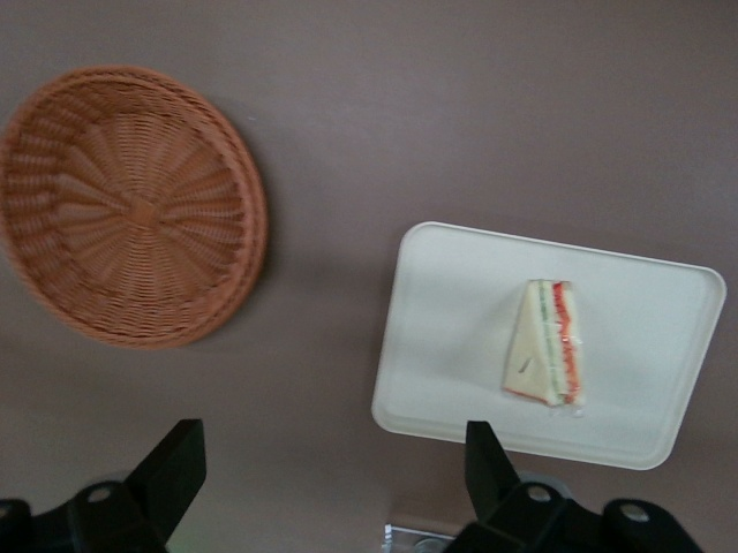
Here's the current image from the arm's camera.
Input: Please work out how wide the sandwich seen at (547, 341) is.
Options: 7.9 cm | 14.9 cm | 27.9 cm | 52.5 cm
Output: 7.9 cm
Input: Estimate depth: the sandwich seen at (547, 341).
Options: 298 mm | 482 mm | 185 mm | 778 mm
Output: 482 mm
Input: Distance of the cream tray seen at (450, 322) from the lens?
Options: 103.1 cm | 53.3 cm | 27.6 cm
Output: 53.3 cm
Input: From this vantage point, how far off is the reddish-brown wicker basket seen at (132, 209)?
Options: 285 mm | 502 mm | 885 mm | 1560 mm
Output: 502 mm
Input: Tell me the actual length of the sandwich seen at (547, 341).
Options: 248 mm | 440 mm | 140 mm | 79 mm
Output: 140 mm
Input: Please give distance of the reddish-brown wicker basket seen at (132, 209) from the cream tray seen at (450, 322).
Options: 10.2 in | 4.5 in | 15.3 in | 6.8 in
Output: 15.3 in
